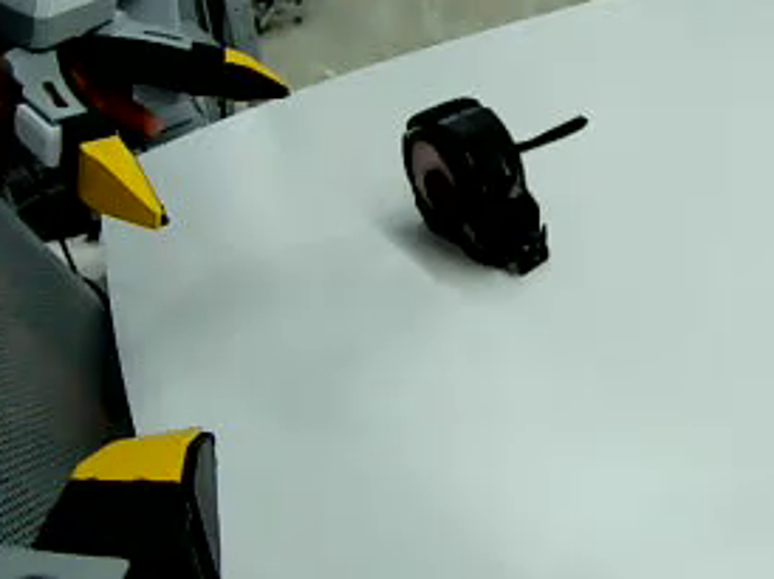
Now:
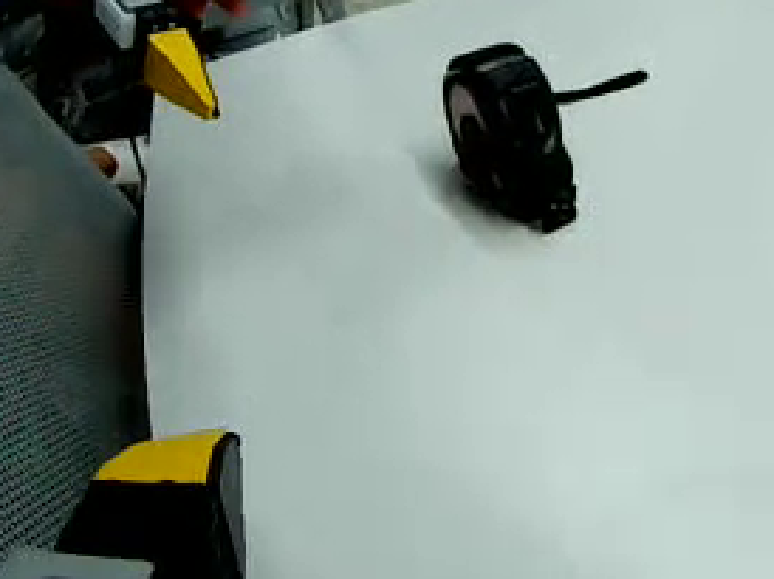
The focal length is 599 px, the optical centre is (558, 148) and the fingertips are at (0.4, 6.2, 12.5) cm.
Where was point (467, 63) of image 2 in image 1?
[427, 119]
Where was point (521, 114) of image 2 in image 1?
[487, 161]
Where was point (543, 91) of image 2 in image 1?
[505, 139]
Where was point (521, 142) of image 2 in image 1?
[488, 187]
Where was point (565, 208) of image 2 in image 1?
[537, 248]
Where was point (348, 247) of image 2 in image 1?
[328, 309]
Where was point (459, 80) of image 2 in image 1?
[420, 136]
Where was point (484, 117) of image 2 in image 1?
[451, 169]
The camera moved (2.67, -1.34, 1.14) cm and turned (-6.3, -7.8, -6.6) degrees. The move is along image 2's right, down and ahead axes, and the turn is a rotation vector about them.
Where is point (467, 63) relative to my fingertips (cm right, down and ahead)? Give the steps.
Same point in image 1: (427, 119)
Lens distortion: small
Corrected for the turn = (427, 119) rotated by (6.3, 7.8, 6.6) degrees = (517, 43)
Parallax in x = 517 − 467 = 50 px
Pixels from centre = 517 − 558 = -41 px
Depth = (focal length × move right − pixels from centre × move ahead) / parallax = (599 × 2.67 − (-41) × 1.14) / 50 = (1599.33 − (-46.74)) / 50 = 1646.07 / 50 = 32.9 cm
Right of the camera = (x − centre x) × depth / focal length = (467 − 558) × 32.9 / 599 = -5.0 cm
Down from the camera = (y − centre y) × depth / focal length = (63 − 148) × 32.9 / 599 = -4.7 cm
From the fingertips = (right, down, depth) − fingertips = (-5.0, -4.7, 32.9) − (0.4, 6.2, 12.5) = (-5.4, -10.9, 20.4) cm
Between the fingers? no
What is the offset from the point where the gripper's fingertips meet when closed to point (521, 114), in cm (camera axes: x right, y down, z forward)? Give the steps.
Same point in image 1: (487, 161)
Lens distortion: small
Corrected for the turn = (487, 161) rotated by (6.3, 7.8, 6.6) degrees = (571, 92)
Parallax in x = 571 − 521 = 50 px
Pixels from centre = 571 − 558 = 13 px
Depth = (focal length × move right − pixels from centre × move ahead) / parallax = (599 × 2.67 − 13 × 1.14) / 50 = (1599.33 − 14.82) / 50 = 1584.51 / 50 = 31.7 cm
Right of the camera = (x − centre x) × depth / focal length = (521 − 558) × 31.7 / 599 = -2.0 cm
Down from the camera = (y − centre y) × depth / focal length = (114 − 148) × 31.7 / 599 = -1.8 cm
From the fingertips = (right, down, depth) − fingertips = (-2.0, -1.8, 31.7) − (0.4, 6.2, 12.5) = (-2.4, -8.0, 19.2) cm
Between the fingers? no
